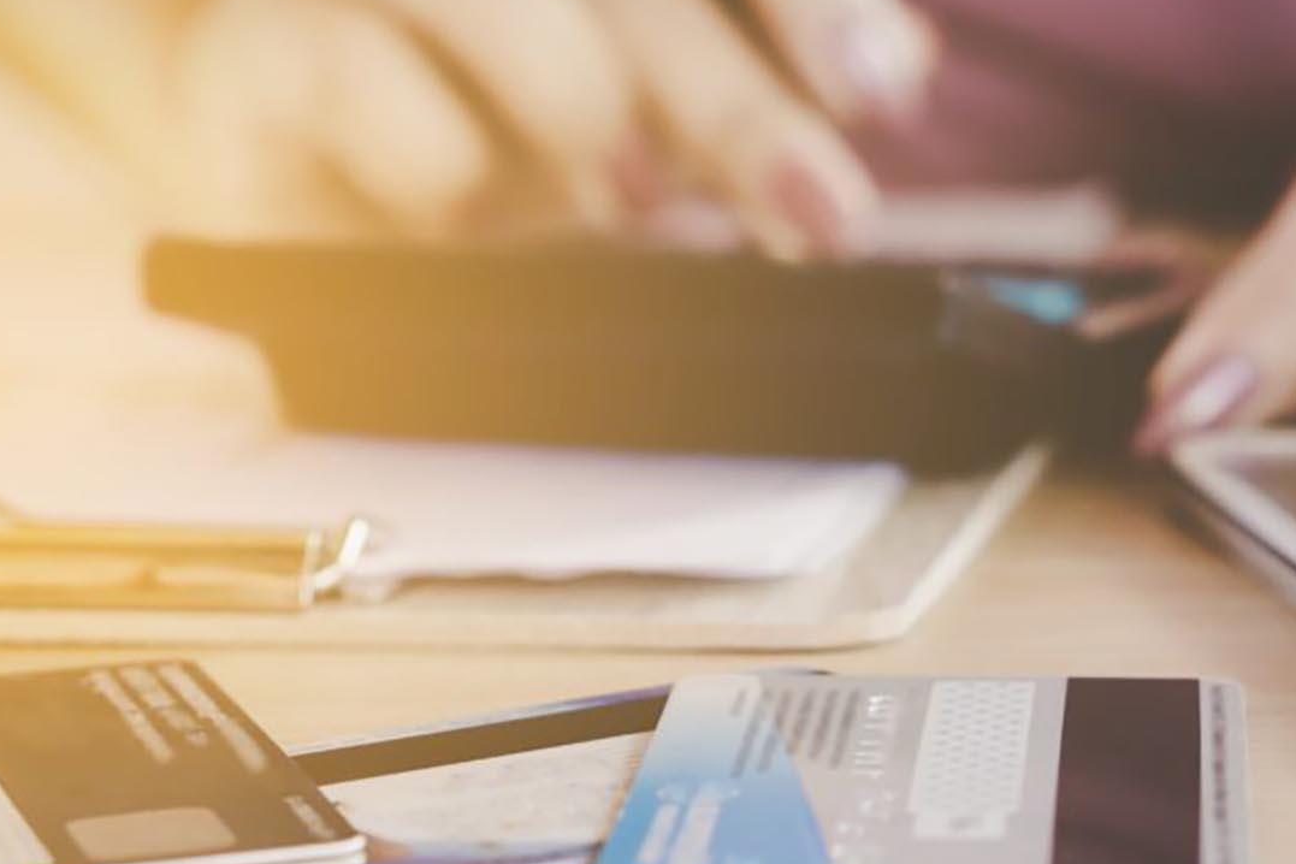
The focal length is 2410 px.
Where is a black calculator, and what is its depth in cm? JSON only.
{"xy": [672, 350], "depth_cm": 28.3}
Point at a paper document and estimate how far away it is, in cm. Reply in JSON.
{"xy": [448, 497], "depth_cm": 28.3}
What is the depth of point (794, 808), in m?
0.211
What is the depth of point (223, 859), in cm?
20.5
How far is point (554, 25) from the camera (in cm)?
38.0
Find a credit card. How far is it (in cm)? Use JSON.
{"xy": [935, 811], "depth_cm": 21.0}
